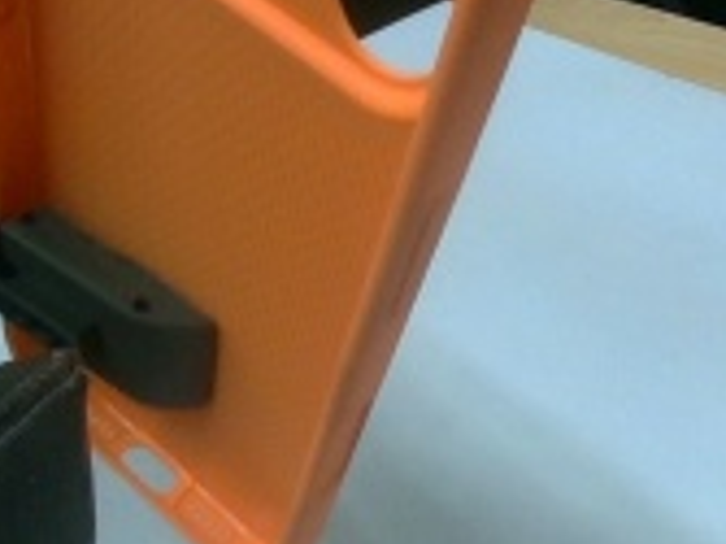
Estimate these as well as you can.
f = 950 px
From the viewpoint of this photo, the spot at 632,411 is 33.6 cm away.
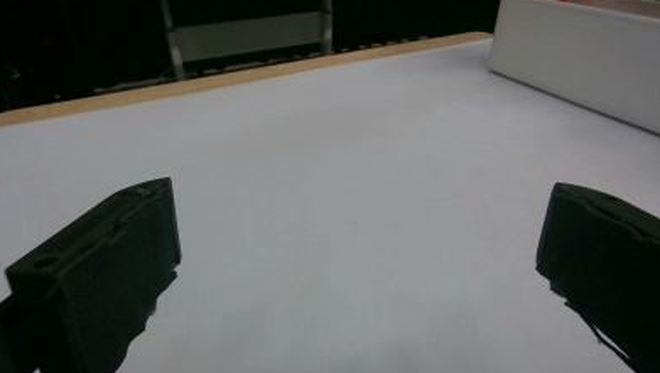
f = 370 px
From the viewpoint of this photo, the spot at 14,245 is 21.6 cm away.
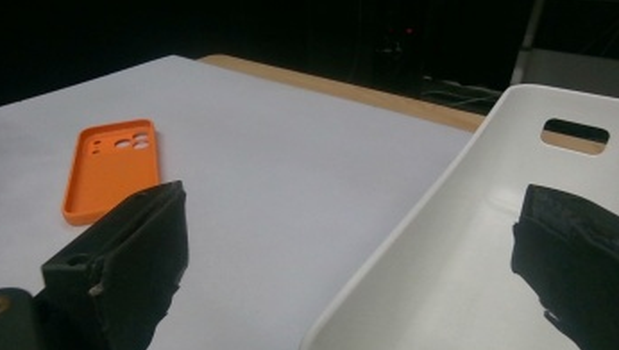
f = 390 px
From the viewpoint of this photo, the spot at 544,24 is 157.1 cm away.
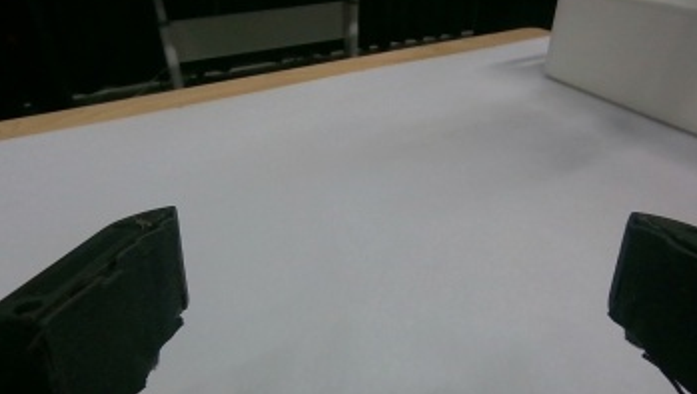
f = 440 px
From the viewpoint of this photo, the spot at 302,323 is 20.6 cm away.
